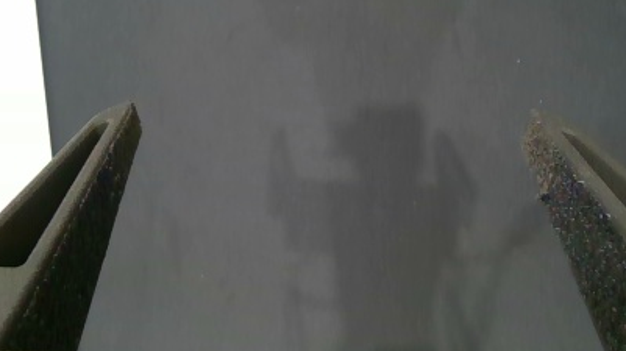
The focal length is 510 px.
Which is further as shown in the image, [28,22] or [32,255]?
[28,22]

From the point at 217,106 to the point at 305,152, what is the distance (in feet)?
0.22

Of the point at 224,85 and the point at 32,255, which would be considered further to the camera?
the point at 224,85

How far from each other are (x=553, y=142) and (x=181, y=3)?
289 millimetres

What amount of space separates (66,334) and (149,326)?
1.042ft

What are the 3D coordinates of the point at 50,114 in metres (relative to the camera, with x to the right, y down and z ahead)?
(-0.195, -0.045, 0.364)

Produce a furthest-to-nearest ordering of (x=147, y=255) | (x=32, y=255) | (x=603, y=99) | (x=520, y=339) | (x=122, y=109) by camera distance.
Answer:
1. (x=147, y=255)
2. (x=520, y=339)
3. (x=603, y=99)
4. (x=122, y=109)
5. (x=32, y=255)

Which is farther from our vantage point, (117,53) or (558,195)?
(117,53)

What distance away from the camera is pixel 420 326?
35.1 centimetres

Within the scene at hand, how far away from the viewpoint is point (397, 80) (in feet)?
1.07

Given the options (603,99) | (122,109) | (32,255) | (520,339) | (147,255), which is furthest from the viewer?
(147,255)

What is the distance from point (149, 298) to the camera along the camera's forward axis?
37.5cm

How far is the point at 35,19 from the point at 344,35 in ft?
0.75

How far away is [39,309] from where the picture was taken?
74 mm

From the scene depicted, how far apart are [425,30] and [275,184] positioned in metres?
0.14

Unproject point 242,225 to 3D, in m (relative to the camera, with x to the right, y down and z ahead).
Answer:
(-0.050, 0.034, 0.357)

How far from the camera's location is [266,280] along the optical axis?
0.36 m

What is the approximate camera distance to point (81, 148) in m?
0.10

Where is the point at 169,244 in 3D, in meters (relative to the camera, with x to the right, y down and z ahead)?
(-0.104, 0.049, 0.367)

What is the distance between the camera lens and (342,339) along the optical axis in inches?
14.17

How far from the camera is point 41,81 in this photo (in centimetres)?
36.1

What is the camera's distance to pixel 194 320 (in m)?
0.37

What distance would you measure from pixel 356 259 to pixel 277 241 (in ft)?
0.18
